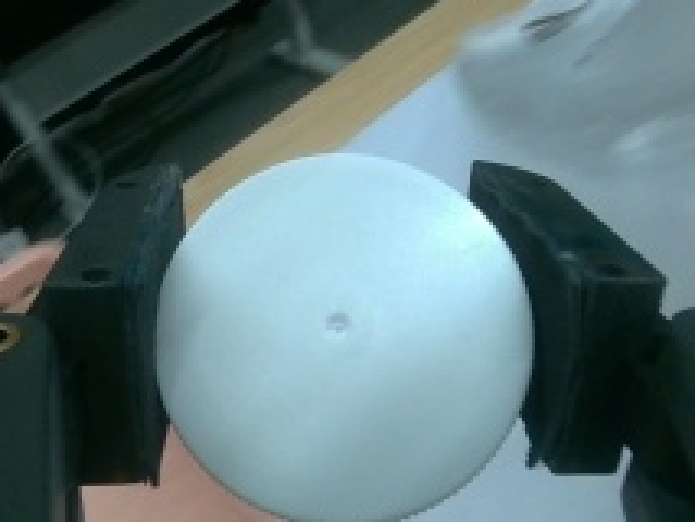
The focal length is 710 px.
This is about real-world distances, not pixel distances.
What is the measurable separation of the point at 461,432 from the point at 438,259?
2.2 centimetres

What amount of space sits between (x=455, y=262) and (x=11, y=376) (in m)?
0.05

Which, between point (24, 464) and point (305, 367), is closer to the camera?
point (24, 464)

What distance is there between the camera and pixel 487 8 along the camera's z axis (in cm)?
55.0

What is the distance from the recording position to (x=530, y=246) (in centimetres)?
9.7

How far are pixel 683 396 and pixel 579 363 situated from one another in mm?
13

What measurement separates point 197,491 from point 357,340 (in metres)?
0.23

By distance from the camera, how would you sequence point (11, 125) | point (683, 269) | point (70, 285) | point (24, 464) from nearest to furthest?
point (24, 464), point (70, 285), point (683, 269), point (11, 125)

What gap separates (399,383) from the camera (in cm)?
8.8

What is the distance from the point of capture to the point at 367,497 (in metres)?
0.09

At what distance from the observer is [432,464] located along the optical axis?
0.284 ft

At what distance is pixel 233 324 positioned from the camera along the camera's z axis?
9.0cm

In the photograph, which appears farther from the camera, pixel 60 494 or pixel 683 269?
pixel 683 269

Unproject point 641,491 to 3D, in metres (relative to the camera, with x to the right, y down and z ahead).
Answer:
(0.033, 0.026, 0.082)

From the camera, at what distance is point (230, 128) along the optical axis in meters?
1.82

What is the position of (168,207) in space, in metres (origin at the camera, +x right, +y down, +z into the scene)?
(-0.027, -0.008, 0.104)

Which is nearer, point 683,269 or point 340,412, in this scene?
point 340,412

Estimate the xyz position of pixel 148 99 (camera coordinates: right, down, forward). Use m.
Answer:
(-0.584, -0.472, 2.033)

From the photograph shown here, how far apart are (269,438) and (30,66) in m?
1.65

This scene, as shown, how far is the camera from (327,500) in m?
0.09

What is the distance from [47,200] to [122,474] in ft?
5.66

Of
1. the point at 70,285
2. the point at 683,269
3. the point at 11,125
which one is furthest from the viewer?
the point at 11,125

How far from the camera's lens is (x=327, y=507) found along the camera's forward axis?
0.09 meters
